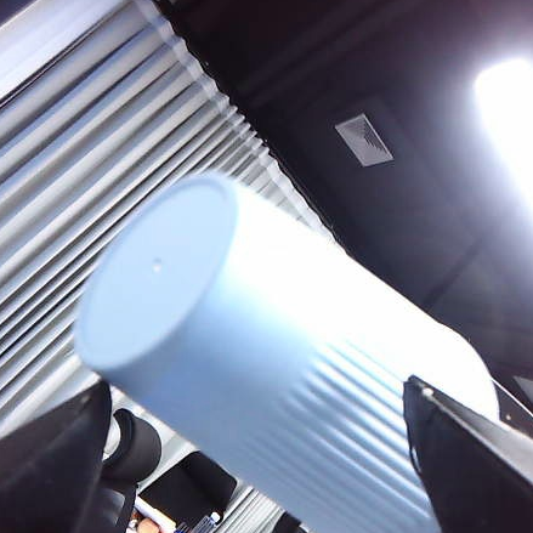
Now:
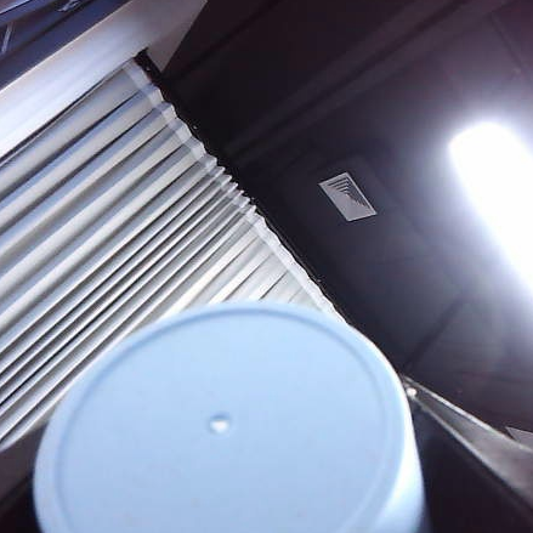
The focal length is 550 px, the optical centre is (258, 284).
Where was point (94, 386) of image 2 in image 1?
moved
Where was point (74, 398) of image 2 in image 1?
moved
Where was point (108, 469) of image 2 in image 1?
moved
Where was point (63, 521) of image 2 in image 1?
on the gripper
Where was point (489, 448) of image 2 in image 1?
on the gripper
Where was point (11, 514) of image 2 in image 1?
on the gripper
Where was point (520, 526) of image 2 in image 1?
on the gripper
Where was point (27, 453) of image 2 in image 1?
on the gripper
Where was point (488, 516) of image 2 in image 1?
on the gripper
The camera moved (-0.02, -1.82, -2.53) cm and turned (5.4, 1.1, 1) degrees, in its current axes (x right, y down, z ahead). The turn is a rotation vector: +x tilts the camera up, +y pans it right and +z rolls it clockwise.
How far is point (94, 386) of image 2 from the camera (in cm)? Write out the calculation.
In image 1: it moved, so can't triangulate
Depth by eye ≈ 9.6 cm
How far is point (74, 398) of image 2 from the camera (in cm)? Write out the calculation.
In image 1: it moved, so can't triangulate
Depth by eye ≈ 9.3 cm
